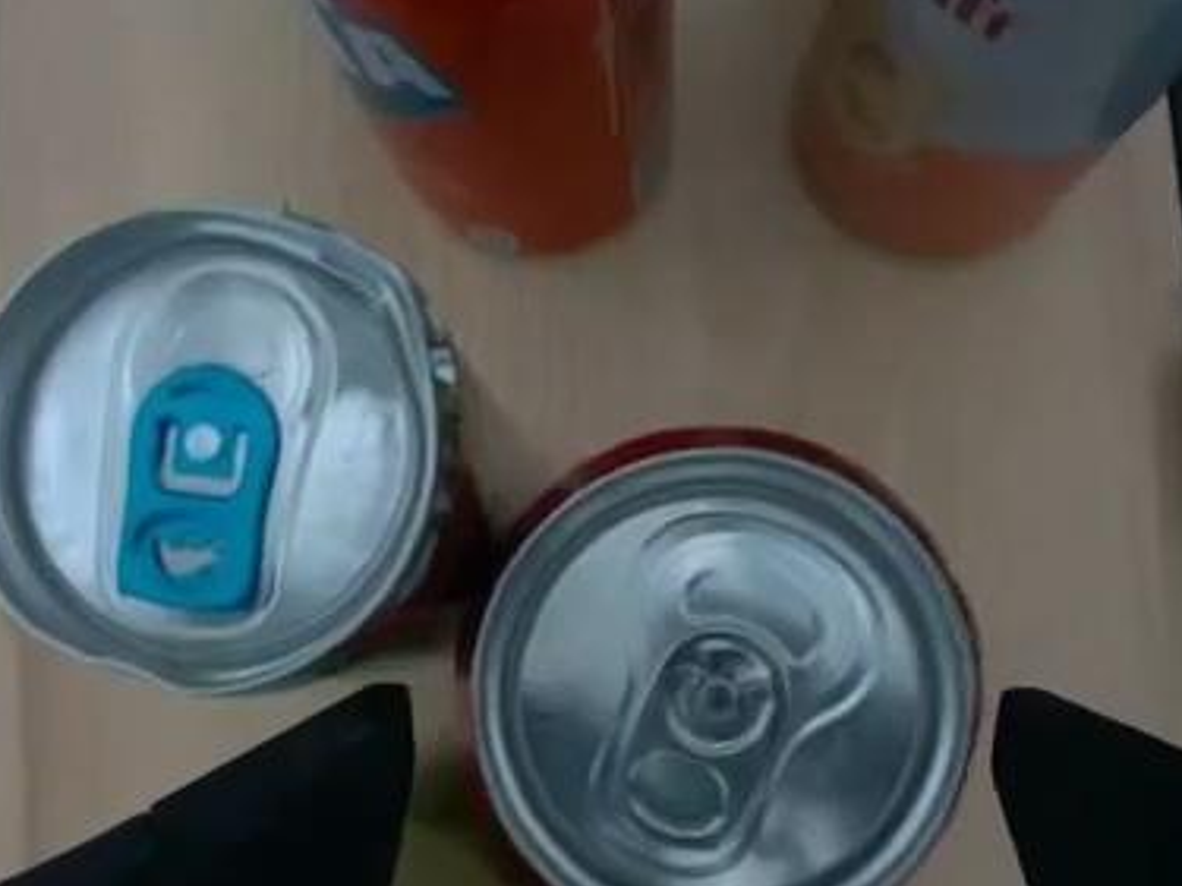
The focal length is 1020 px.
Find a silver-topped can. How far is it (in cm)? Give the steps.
Pixel: (723, 657)
Endpoints: (468, 690), (978, 690)
Size in pixels = 978 - 468 = 510 px
Real size ≈ 5.6 cm
Distance = focal length · real size / size in pixels = 1020 · 5.6 / 510 = 11.2 cm
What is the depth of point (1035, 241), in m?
0.23
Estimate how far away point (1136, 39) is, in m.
0.15
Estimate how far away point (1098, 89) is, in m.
0.16
